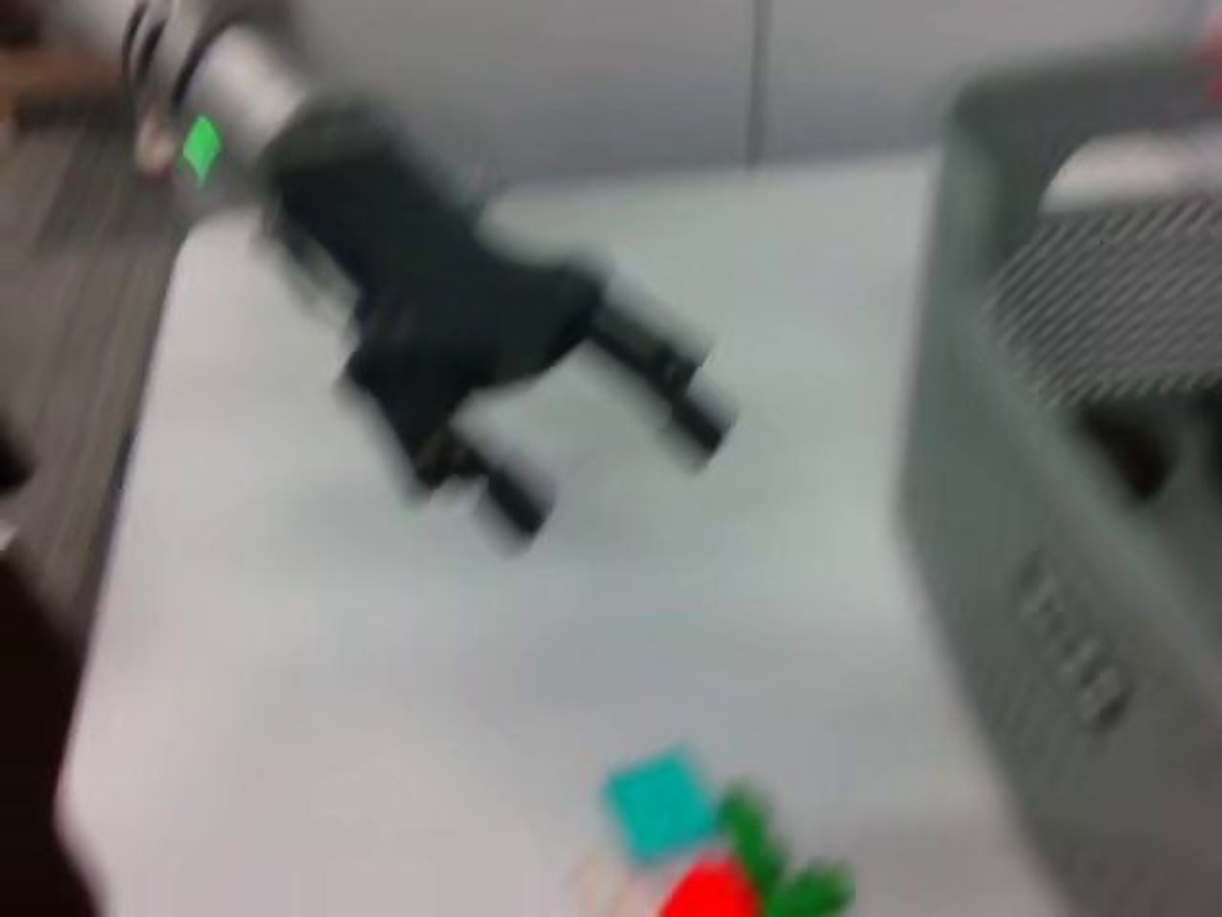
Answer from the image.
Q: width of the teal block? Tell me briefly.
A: 1.3 inches wide.
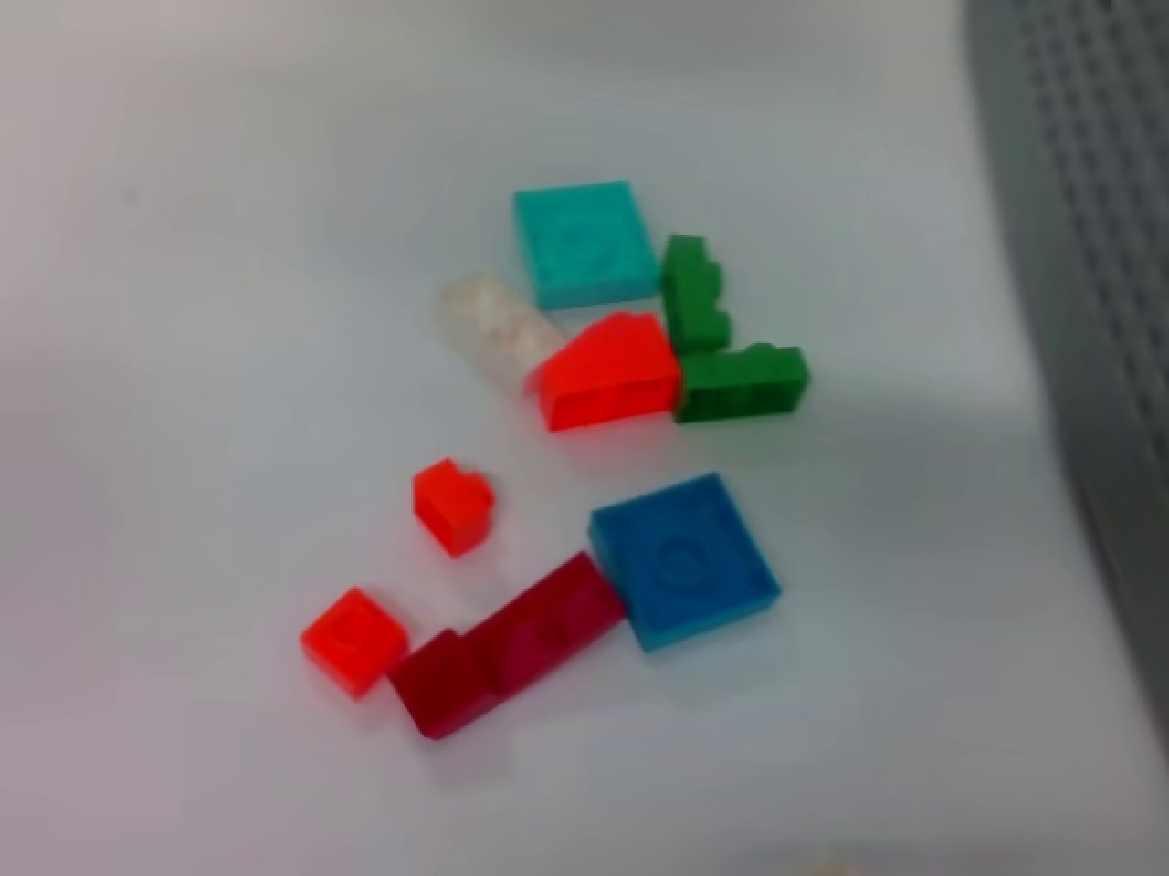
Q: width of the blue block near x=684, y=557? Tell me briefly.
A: 1.3 inches wide.
